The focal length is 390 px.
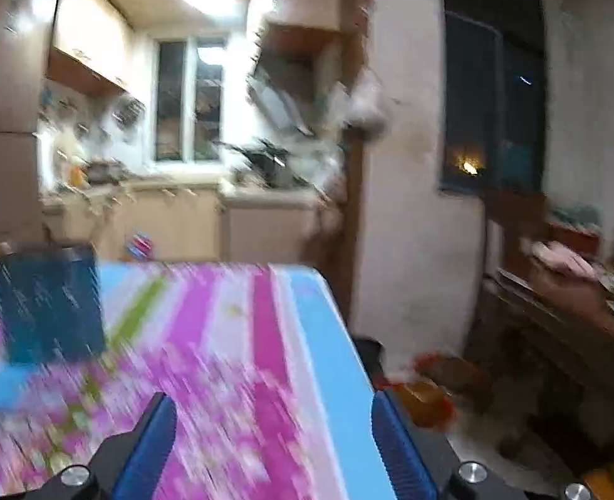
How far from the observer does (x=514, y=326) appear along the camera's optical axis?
1552mm

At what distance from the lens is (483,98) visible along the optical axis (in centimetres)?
174.4

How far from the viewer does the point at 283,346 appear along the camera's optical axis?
0.505 metres

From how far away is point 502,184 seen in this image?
1898 millimetres

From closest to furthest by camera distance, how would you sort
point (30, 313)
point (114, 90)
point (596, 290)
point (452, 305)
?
point (30, 313) < point (596, 290) < point (452, 305) < point (114, 90)

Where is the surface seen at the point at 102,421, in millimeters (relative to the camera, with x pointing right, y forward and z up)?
(-203, 314, -165)

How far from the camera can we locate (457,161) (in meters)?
1.754

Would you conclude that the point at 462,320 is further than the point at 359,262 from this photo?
Yes

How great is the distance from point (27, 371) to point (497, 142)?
2.134 m

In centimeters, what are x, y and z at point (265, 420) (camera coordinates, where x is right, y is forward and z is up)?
(-3.9, 35.1, -16.7)

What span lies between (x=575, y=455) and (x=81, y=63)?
3.257 meters

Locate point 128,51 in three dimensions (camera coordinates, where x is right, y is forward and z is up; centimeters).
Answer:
(-162.7, 305.1, 196.7)

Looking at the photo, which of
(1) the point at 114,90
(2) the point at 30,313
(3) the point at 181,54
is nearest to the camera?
(2) the point at 30,313

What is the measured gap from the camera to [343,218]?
172.3 cm

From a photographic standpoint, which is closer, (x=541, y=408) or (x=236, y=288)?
(x=236, y=288)

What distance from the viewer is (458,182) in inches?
70.18

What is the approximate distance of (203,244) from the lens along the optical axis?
3.305m

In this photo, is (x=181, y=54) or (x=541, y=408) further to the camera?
(x=181, y=54)

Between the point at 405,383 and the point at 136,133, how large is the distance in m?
3.250

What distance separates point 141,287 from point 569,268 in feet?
3.742

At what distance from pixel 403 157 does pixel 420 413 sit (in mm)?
1060

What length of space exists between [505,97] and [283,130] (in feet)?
5.426

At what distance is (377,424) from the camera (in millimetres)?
110
